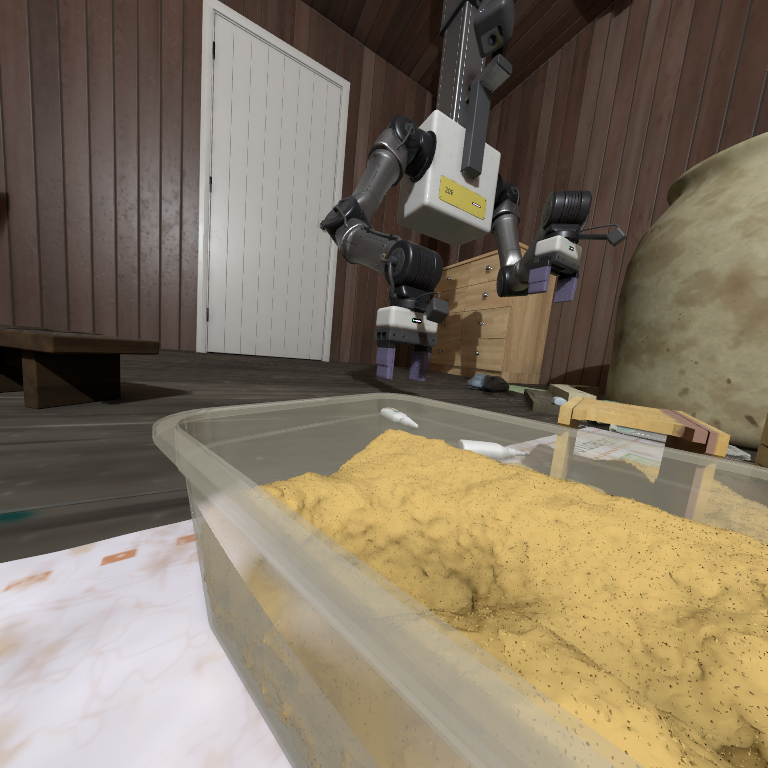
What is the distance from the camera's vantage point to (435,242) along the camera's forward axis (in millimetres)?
2566

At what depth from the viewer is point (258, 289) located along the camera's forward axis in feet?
6.268

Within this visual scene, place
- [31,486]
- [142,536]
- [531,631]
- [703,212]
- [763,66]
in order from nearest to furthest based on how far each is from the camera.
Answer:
1. [531,631]
2. [142,536]
3. [31,486]
4. [703,212]
5. [763,66]

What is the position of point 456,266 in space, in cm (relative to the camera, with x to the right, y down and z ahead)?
(56.6, -91.7, 211.6)

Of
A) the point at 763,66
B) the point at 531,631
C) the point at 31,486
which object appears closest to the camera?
the point at 531,631

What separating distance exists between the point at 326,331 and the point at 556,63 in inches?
99.37

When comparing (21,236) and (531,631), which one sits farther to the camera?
(21,236)

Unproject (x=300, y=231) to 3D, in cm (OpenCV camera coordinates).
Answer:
(-61.2, -111.7, 198.6)

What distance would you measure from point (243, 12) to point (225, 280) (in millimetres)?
1594

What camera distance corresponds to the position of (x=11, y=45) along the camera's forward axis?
1.268 m

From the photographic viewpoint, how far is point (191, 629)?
10.8cm

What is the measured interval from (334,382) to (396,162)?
0.662 m

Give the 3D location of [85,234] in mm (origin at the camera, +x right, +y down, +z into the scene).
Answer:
(-1618, -810, 1469)

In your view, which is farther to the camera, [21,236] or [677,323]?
[21,236]

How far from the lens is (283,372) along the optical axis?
108.2 cm

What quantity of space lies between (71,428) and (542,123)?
9.907ft

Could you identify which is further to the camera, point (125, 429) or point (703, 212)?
point (703, 212)

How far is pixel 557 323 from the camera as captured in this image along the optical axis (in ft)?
6.140

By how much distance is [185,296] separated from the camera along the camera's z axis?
171.7cm

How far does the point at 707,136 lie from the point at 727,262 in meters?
1.523

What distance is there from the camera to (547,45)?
1893 millimetres

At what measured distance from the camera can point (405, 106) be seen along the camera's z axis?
2230mm

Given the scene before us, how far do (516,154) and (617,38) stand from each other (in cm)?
68.7
